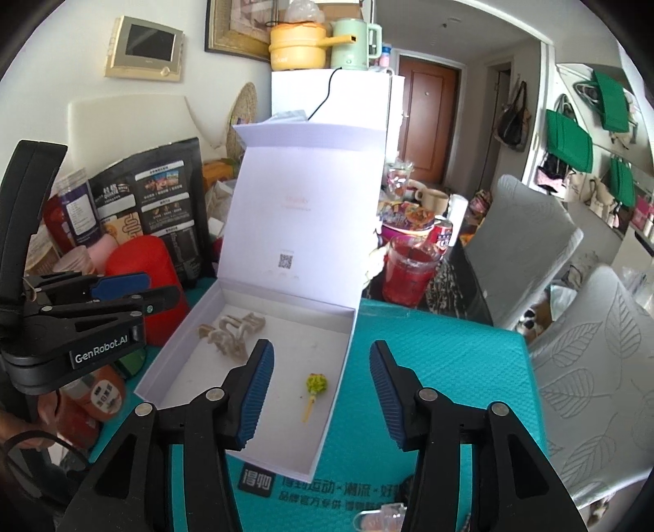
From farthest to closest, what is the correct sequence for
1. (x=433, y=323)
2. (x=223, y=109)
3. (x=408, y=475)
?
(x=223, y=109), (x=433, y=323), (x=408, y=475)

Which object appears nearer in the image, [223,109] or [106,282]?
[106,282]

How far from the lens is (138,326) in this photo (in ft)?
0.324

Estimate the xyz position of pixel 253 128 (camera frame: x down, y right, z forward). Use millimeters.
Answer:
(-218, -99, 308)

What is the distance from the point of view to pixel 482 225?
774mm

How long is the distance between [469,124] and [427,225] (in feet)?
10.247

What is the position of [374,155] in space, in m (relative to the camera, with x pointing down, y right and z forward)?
(-0.173, 0.074, 0.317)

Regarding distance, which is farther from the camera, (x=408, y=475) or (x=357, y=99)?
(x=357, y=99)

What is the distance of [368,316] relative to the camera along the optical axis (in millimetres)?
392

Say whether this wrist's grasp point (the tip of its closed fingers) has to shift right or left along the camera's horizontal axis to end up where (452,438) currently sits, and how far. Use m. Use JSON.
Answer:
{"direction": "right", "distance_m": 0.034}

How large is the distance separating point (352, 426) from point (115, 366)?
33.1cm

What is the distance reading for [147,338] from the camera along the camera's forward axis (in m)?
0.312

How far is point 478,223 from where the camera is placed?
197.9 centimetres

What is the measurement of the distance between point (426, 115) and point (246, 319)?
383.6cm

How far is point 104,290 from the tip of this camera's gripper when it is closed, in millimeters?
163

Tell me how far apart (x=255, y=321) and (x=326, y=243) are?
15.3 cm

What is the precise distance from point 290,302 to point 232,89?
0.793 meters

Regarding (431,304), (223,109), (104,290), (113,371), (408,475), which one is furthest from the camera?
(223,109)

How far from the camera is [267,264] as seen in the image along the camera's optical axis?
0.353m

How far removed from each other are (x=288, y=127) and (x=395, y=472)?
17.81 inches

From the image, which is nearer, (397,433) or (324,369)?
(397,433)

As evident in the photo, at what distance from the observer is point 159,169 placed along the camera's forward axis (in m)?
0.310

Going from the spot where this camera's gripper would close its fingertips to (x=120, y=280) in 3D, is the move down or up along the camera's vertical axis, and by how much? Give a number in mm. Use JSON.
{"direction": "up", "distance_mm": 36}

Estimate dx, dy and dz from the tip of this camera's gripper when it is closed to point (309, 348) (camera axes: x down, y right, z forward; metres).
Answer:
(0.061, -0.018, 0.215)

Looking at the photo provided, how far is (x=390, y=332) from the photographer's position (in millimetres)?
366

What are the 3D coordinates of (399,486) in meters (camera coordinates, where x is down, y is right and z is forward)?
(0.228, 0.086, 0.198)

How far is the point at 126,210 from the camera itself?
0.308 metres
